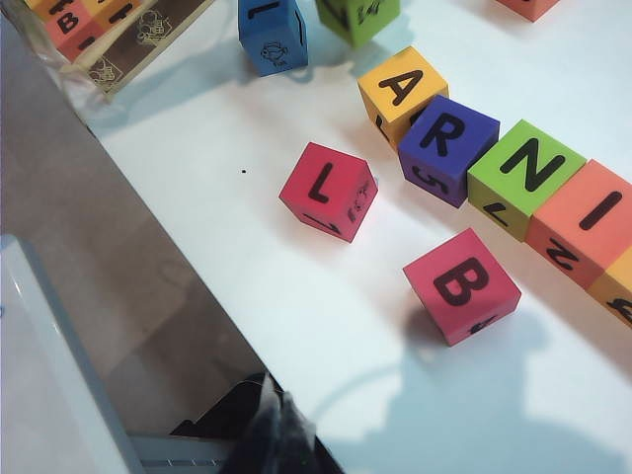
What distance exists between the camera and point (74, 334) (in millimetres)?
461

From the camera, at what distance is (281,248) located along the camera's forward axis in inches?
14.86

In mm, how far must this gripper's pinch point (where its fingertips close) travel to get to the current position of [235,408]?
981

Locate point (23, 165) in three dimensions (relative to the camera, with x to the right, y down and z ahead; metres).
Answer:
(-1.139, -0.267, 1.721)

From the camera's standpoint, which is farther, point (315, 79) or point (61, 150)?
point (61, 150)

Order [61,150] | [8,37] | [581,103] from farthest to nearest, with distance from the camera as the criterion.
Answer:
[8,37] > [61,150] > [581,103]

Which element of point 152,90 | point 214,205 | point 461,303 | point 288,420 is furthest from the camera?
point 152,90

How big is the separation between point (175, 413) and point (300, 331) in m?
1.00

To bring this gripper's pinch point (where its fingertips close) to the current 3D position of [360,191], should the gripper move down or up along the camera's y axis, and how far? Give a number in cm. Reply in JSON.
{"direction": "up", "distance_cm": 7.1}

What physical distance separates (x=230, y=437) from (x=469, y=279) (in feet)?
2.68

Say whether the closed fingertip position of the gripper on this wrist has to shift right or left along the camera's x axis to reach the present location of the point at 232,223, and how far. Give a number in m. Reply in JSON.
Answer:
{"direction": "left", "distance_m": 0.071}

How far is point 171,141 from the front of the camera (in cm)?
45.7

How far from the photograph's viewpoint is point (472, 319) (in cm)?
26.7

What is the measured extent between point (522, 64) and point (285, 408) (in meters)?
0.37

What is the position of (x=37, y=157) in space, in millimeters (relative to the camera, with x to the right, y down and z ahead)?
(-1080, -296, 1712)

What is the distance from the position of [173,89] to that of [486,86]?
317 millimetres

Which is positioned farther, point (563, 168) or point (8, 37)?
point (8, 37)

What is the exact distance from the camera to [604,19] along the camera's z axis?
36.1 centimetres

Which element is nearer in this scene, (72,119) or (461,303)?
(461,303)

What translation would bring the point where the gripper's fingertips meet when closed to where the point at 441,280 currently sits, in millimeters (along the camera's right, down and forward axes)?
(84, -9, 183)

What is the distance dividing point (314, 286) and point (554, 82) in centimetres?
24.9

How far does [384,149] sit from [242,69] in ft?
0.61

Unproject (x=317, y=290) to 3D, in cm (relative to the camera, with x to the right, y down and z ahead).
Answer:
(-0.3, 4.4, 35.5)

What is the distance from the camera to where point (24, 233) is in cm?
159.4

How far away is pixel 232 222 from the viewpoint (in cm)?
40.2

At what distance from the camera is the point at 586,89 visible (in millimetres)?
346

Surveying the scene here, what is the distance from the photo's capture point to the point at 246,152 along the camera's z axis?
1.390ft
